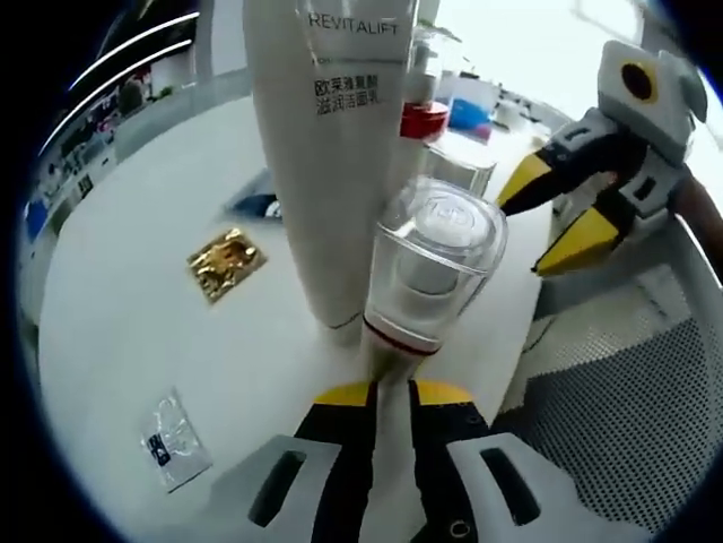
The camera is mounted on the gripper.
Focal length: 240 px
**What's the z-distance of point (446,363) from the camera? Use a full sentence.**
The camera is separated from point (446,363) by 153 mm.

**Would you say point (469,89) or point (346,192) is farther from the camera? Use a full sentence.**
In terms of distance to the camera, between point (469,89) and point (346,192) the larger belongs to point (469,89).

**what depth is point (409,86) at
Use a full sentence.**
In this image, the depth of point (409,86) is roughly 70 mm.

